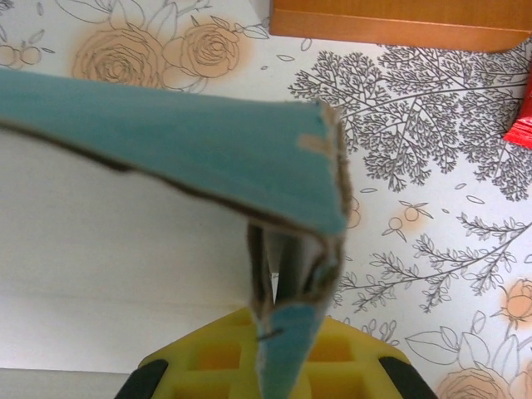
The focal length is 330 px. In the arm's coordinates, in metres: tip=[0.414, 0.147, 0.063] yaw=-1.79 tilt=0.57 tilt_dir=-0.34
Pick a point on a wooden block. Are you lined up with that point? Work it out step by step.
Wooden block: pixel (470, 25)
Where the gripper would land: (263, 296)
Offset right in the image ≈ 0.092 m
Offset up in the image ≈ 0.116 m
Image right, in the arm's axes = (cos(yaw), sin(yaw)) = (cos(-1.79), sin(-1.79)) = (-0.217, -0.976)
Image up, in the arm's axes = (-sin(yaw), cos(yaw)) = (0.976, -0.217)
Move = offset right * image right + offset up * image up = 0.092 * (-0.217, -0.976) + 0.116 * (0.976, -0.217) = (0.093, -0.115) m
Goal = tip + move = (0.414, 0.147) + (0.093, -0.115) = (0.507, 0.032) m
Distance to move = sqrt(0.093^2 + (-0.115)^2) = 0.148 m
Lined up (within 0.02 m)? 0.148 >= 0.02, so no
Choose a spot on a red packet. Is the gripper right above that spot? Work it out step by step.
Red packet: pixel (519, 135)
Where the gripper would land: (263, 296)
Offset right in the image ≈ 0.124 m
Offset up in the image ≈ 0.072 m
Image right, in the arm's axes = (cos(yaw), sin(yaw)) = (cos(-1.79), sin(-1.79)) = (-0.217, -0.976)
Image up, in the arm's axes = (-sin(yaw), cos(yaw)) = (0.976, -0.217)
Move = offset right * image right + offset up * image up = 0.124 * (-0.217, -0.976) + 0.072 * (0.976, -0.217) = (0.043, -0.137) m
Goal = tip + move = (0.414, 0.147) + (0.043, -0.137) = (0.457, 0.010) m
Distance to move = sqrt(0.043^2 + (-0.137)^2) = 0.144 m
Lined up (within 0.02 m)? 0.144 >= 0.02, so no
